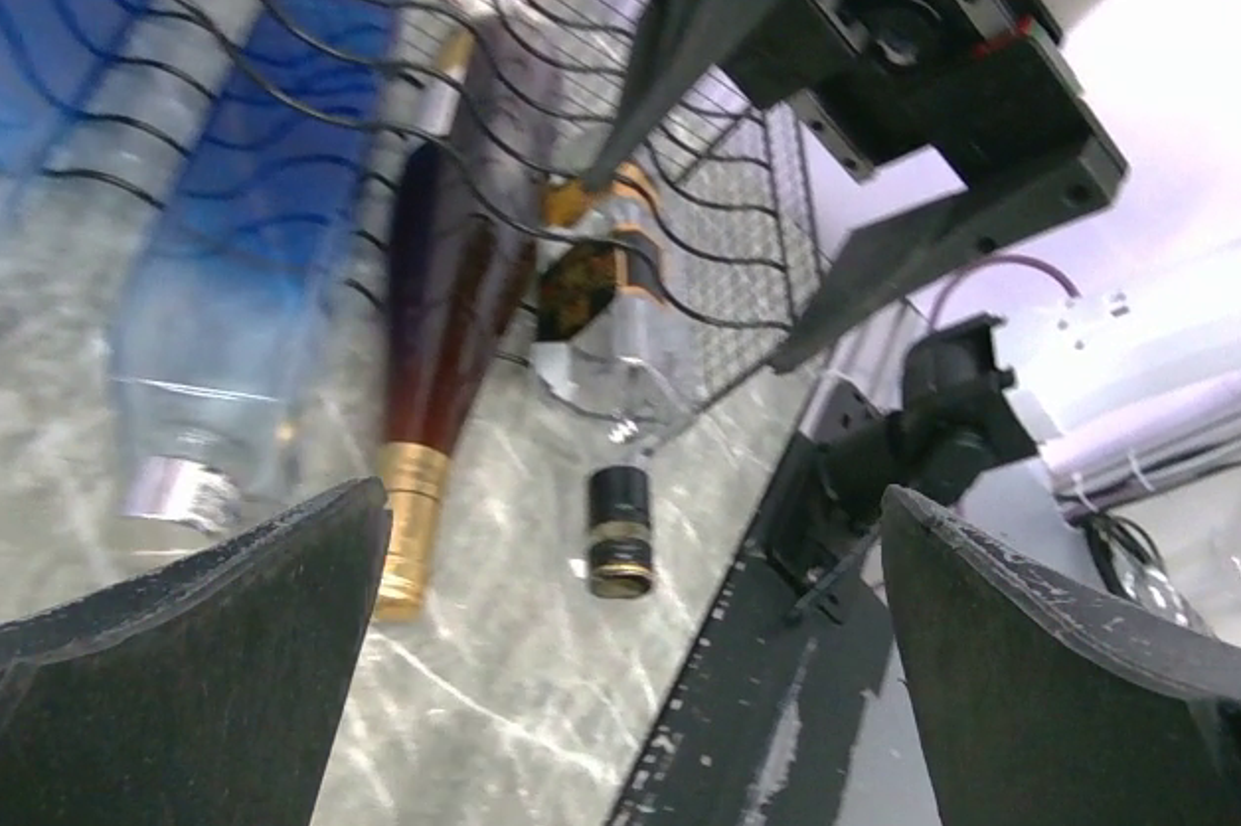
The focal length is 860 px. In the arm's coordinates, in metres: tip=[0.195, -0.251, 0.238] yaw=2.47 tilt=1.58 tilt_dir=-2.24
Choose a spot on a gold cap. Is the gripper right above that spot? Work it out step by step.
Gold cap: at (413, 465)
Spot straight below the gripper: (249, 785)
Offset right in the image ≈ 0.014 m
Offset up in the image ≈ 0.108 m
Image right, in the arm's axes = (cos(yaw), sin(yaw)) = (cos(2.47), sin(2.47)) = (-0.783, 0.622)
Image up, in the arm's axes = (-sin(yaw), cos(yaw)) = (-0.622, -0.783)
Move = offset right · image right + offset up · image up = 0.014 · (-0.783, 0.622) + 0.108 · (-0.622, -0.783) = (-0.078, -0.076) m
Target = tip + move = (0.195, -0.251) + (-0.078, -0.076) = (0.117, -0.327) m
Distance to move = √((-0.078)² + (-0.076)²) = 0.109 m
Lined up (within 0.02 m)? 0.109 ≥ 0.02, so no
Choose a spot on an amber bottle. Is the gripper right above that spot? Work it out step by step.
Amber bottle: at (467, 198)
Spot straight below the gripper: (249, 785)
Offset right in the image ≈ 0.001 m
Offset up in the image ≈ 0.243 m
Image right, in the arm's axes = (cos(yaw), sin(yaw)) = (cos(2.47), sin(2.47)) = (-0.783, 0.622)
Image up, in the arm's axes = (-sin(yaw), cos(yaw)) = (-0.622, -0.783)
Move = offset right · image right + offset up · image up = 0.001 · (-0.783, 0.622) + 0.243 · (-0.622, -0.783) = (-0.152, -0.190) m
Target = tip + move = (0.195, -0.251) + (-0.152, -0.190) = (0.043, -0.441) m
Distance to move = √((-0.152)² + (-0.190)²) = 0.243 m
Lined up (within 0.02 m)? 0.243 ≥ 0.02, so no
